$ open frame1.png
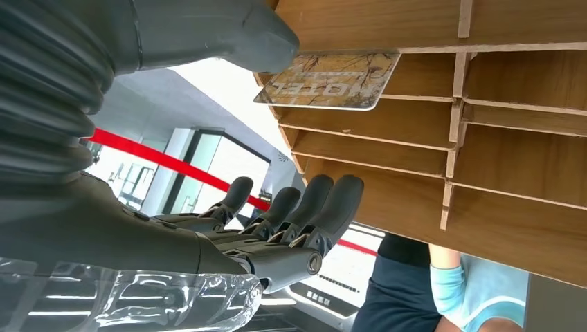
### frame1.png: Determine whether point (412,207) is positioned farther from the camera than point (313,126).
yep

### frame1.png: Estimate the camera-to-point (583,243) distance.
159mm

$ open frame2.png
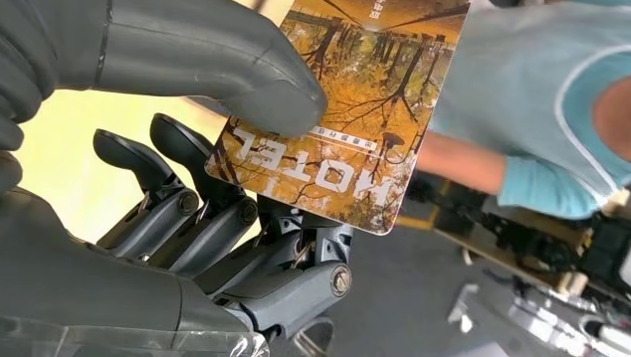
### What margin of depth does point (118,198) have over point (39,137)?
59mm

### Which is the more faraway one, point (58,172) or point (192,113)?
point (192,113)

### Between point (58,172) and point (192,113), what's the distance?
122mm

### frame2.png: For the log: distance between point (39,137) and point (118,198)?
84mm

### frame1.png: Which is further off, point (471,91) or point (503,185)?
point (503,185)

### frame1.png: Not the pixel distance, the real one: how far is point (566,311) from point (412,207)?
156mm

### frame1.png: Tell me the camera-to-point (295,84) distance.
123mm

